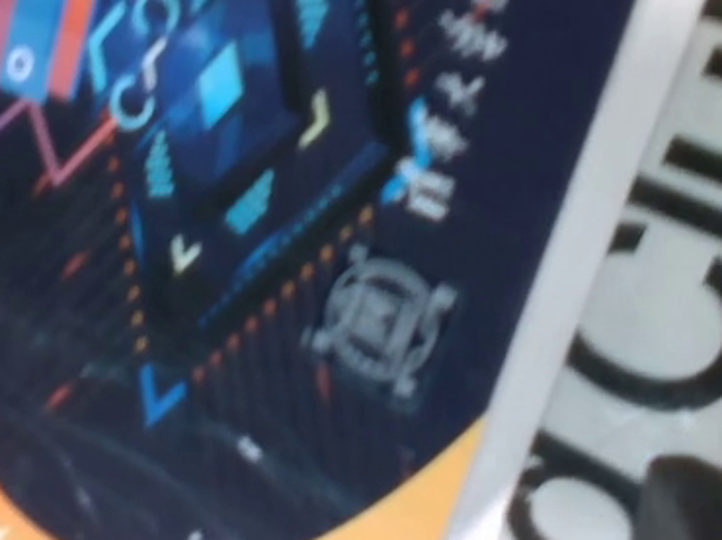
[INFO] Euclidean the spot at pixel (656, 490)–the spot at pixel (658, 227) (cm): 3.3
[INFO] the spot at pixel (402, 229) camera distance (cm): 13.9
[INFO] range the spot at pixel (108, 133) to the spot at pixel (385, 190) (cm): 3.6
